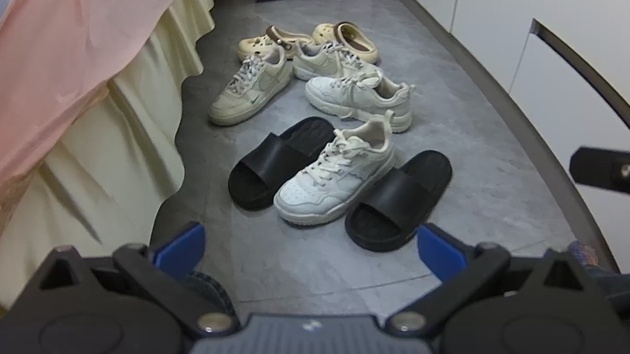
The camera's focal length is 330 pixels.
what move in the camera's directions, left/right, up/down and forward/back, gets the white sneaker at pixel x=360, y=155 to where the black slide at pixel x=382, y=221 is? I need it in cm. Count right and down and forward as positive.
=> [4.4, 12.6, -0.2]
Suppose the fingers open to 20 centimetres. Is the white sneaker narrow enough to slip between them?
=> Yep.
